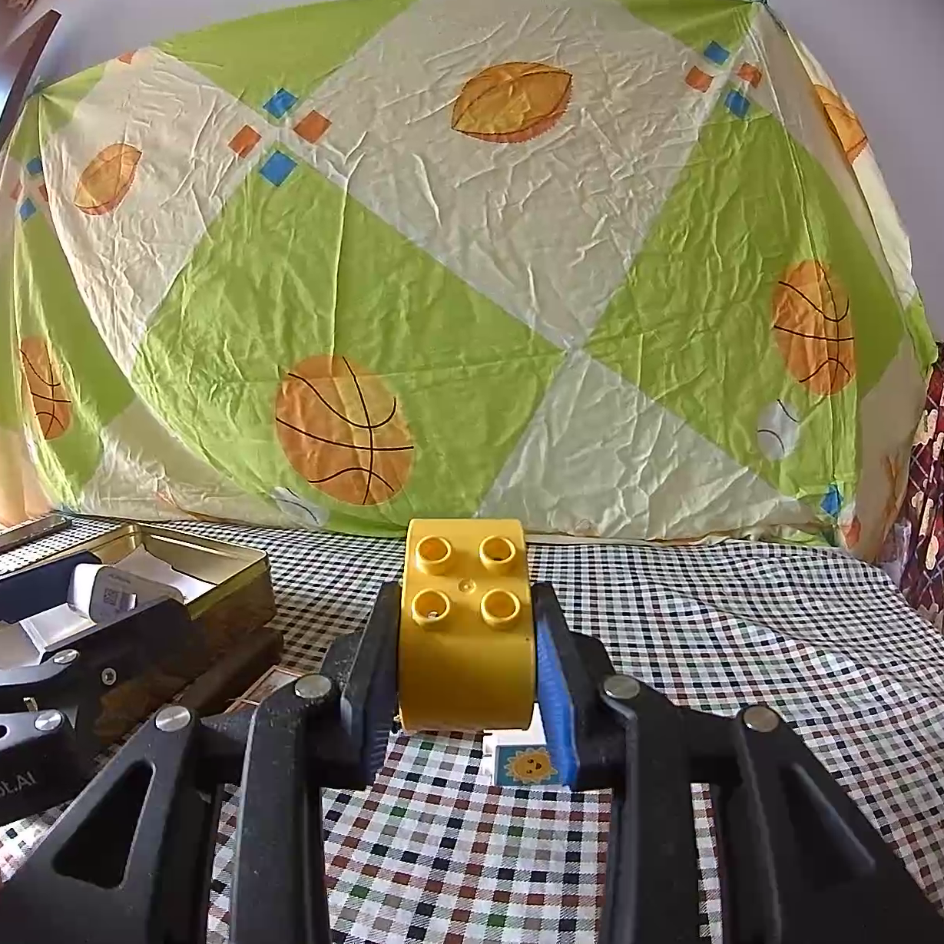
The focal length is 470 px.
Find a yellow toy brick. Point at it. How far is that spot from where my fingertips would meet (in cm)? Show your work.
Where the fingertips would meet: pixel (466, 604), depth ≈ 12.9 cm
Yellow toy brick: pixel (465, 622), depth ≈ 10.3 cm
Ahead = object depth − fingertip depth = 10.3 − 12.9 = -2.6 cm
Right of the fingertips ≈ 0.0 cm
Down from the fingertips ≈ -0.3 cm
Total distance = √(ahead² + right² + down²) = √((-2.6)² + 0.0² + (-0.3)²) = 2.6 cm
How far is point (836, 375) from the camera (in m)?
0.417
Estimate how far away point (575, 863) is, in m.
0.143
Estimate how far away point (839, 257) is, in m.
0.393
